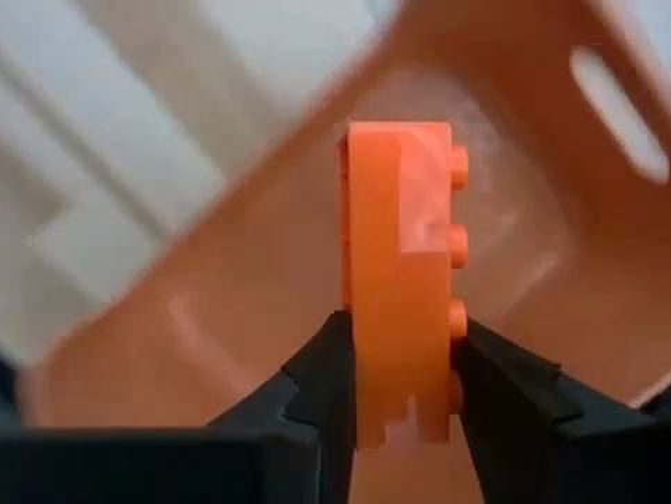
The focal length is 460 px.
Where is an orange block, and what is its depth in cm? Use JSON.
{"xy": [404, 167], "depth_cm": 8.9}
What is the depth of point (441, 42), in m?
0.189
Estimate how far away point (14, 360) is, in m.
0.226
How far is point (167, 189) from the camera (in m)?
0.204
